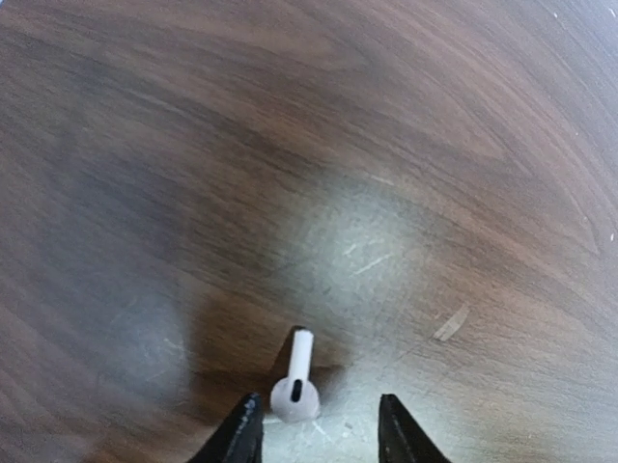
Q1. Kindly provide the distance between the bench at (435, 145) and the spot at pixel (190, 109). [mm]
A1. The vector from the bench at (435, 145) to the spot at pixel (190, 109) has a length of 93 mm.

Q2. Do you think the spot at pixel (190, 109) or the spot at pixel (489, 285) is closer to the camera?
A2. Between the spot at pixel (190, 109) and the spot at pixel (489, 285), the one closer to the camera is the spot at pixel (190, 109).

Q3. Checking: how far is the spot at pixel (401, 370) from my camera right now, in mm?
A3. The distance between the lens and the spot at pixel (401, 370) is 117 mm.

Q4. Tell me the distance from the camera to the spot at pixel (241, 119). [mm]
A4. Looking through the camera, the spot at pixel (241, 119) is about 104 mm away.

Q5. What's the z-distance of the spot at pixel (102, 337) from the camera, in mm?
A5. The spot at pixel (102, 337) has a depth from the camera of 94 mm.

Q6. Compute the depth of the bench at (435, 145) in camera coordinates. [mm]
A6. Looking through the camera, the bench at (435, 145) is about 120 mm away.

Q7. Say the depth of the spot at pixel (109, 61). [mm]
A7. Looking through the camera, the spot at pixel (109, 61) is about 93 mm away.

